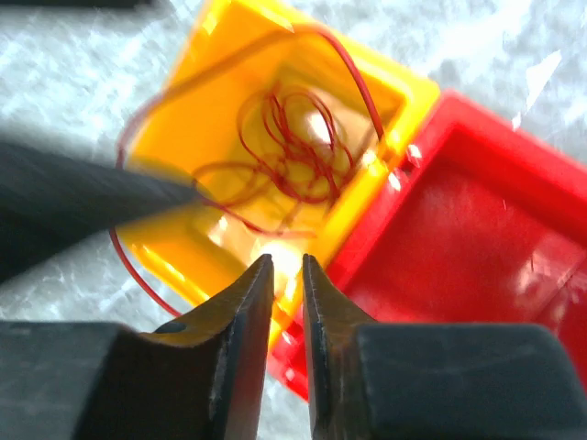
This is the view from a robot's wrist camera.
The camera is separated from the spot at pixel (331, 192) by nine inches.
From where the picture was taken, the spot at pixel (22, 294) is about thirteen inches away.
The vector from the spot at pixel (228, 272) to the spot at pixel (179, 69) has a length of five inches.
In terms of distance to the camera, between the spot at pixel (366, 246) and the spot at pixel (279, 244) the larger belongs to the spot at pixel (279, 244).
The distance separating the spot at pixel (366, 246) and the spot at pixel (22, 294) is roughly thirteen inches.
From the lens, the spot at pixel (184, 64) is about seven inches away.
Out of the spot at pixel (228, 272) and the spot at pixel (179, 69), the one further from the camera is the spot at pixel (228, 272).
